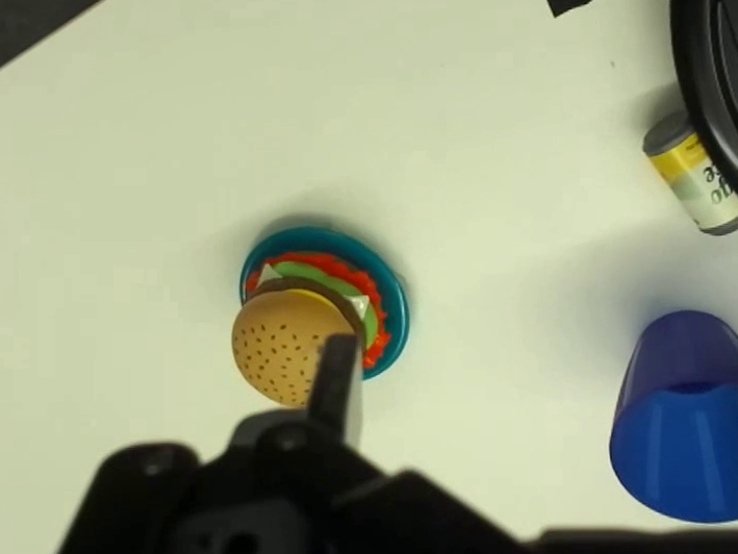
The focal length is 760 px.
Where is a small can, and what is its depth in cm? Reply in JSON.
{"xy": [675, 149], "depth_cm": 32.2}
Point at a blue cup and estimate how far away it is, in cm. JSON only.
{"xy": [702, 464], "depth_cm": 36.2}
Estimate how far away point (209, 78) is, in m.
0.39
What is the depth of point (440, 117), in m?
0.37
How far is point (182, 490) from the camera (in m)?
0.10
